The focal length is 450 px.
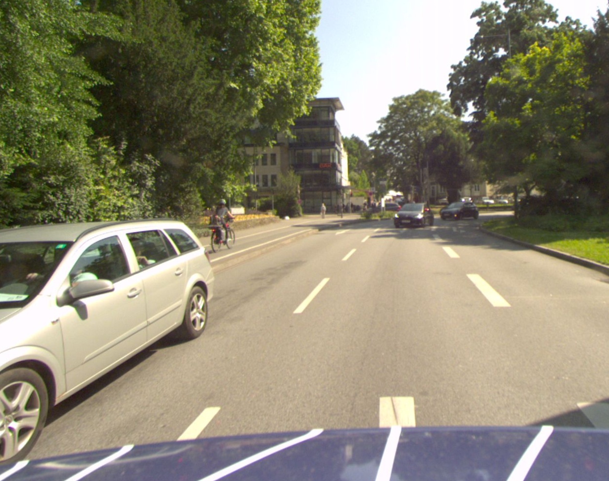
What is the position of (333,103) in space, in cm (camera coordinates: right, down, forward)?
(498, -2147, 6938)

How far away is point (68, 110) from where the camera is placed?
13970 mm

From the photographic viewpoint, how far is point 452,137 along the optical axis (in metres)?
64.4

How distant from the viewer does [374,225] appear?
1201 inches

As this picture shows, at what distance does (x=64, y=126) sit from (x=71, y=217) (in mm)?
2934

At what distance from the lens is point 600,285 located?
7.82 m

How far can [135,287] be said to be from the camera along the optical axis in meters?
4.84

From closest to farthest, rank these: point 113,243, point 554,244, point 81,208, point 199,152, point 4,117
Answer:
point 113,243 < point 4,117 < point 554,244 < point 81,208 < point 199,152

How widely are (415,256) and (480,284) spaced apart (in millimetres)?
5089

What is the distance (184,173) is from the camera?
20.0 metres

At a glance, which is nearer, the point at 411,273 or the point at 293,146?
the point at 411,273

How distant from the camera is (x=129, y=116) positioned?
22.3 meters

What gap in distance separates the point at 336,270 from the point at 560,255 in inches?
237

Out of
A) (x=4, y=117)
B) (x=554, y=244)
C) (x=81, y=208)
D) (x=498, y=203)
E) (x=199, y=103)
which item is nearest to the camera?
(x=4, y=117)

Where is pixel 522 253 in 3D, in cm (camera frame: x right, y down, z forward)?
(677, 47, 1284)

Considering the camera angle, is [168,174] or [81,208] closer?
[81,208]

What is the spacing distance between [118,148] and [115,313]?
1600 cm

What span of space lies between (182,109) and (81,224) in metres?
5.71

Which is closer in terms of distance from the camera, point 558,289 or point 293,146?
point 558,289

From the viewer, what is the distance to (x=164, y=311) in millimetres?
5150

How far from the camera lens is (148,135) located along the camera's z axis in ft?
65.3

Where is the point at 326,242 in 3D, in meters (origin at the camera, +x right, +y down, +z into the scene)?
(1.14, 0.09, 19.65)

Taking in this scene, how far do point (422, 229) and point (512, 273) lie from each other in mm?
15911
